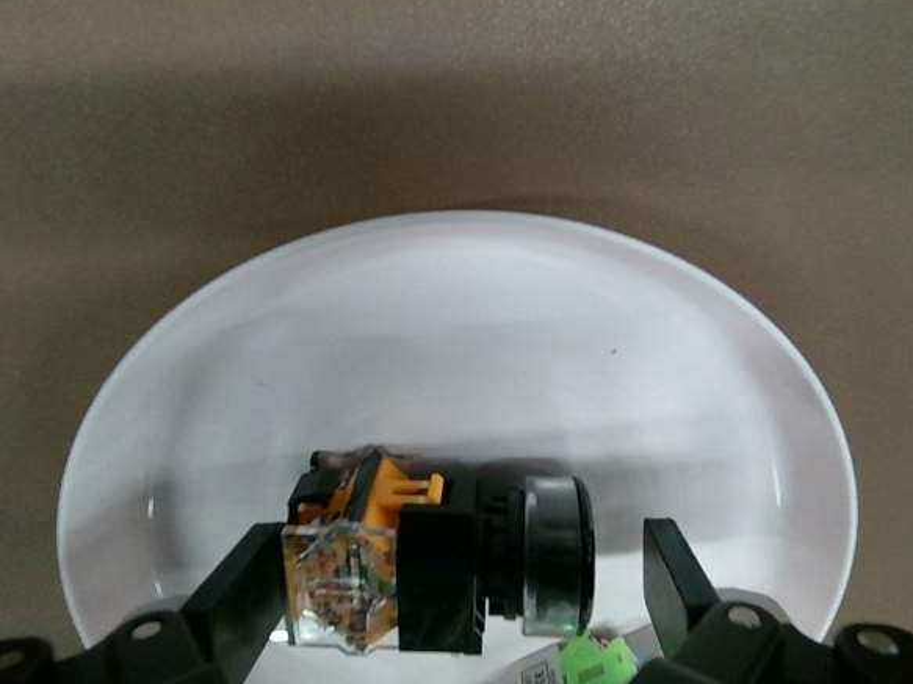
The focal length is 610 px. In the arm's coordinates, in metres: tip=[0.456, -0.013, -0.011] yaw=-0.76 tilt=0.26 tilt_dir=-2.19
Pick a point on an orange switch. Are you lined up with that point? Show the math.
Orange switch: pixel (431, 556)
Going straight down, the gripper lands at: (464, 531)
Gap right in the picture: about -0.005 m
Gap up in the picture: about 0.021 m, after correcting for the viewing angle (in raw pixels, the point is below the landing spot)
Picture right, in the arm's axes = (cos(yaw), sin(yaw)) = (cos(-0.76), sin(-0.76)) = (0.725, -0.689)
Picture up, in the arm's axes = (-sin(yaw), cos(yaw)) = (0.689, 0.725)
Move = gap right * picture right + gap up * picture up = -0.005 * (0.725, -0.689) + 0.021 * (0.689, 0.725) = (0.011, 0.019) m
Target = tip + move = (0.456, -0.013) + (0.011, 0.019) = (0.467, 0.006) m
Length of the move = sqrt(0.011^2 + 0.019^2) = 0.022 m
Lined up (within 0.02 m)? 0.022 >= 0.02, so no
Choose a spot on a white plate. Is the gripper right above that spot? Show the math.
White plate: pixel (470, 324)
Going straight down, the gripper lands at: (464, 531)
Gap right in the picture: about 0.004 m
Gap up in the picture: about 0.062 m
Picture right, in the arm's axes = (cos(yaw), sin(yaw)) = (cos(-0.76), sin(-0.76)) = (0.725, -0.689)
Picture up, in the arm's axes = (-sin(yaw), cos(yaw)) = (0.689, 0.725)
Move = gap right * picture right + gap up * picture up = 0.004 * (0.725, -0.689) + 0.062 * (0.689, 0.725) = (0.046, 0.042) m
Target = tip + move = (0.456, -0.013) + (0.046, 0.042) = (0.502, 0.029) m
Length of the move = sqrt(0.046^2 + 0.042^2) = 0.062 m
Lined up (within 0.02 m)? 0.062 >= 0.02, so no
